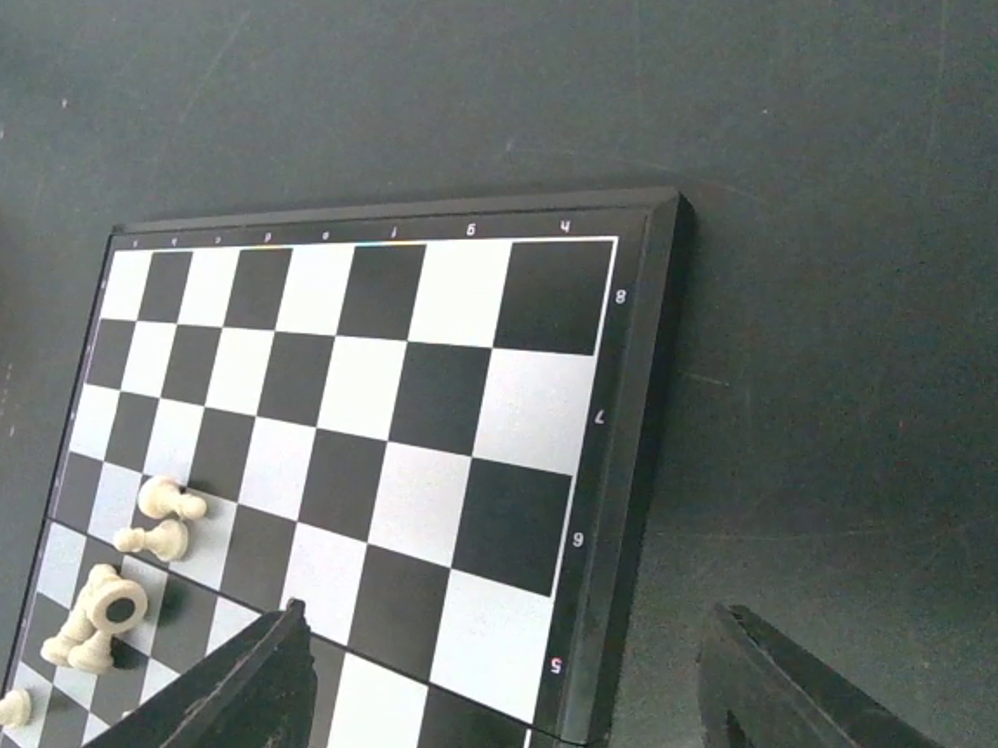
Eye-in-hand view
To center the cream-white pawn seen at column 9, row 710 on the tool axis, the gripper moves 208 millimeters left and 169 millimeters down.
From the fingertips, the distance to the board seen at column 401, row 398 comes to 122 millimeters.
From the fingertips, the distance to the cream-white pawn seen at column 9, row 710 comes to 296 millimeters.
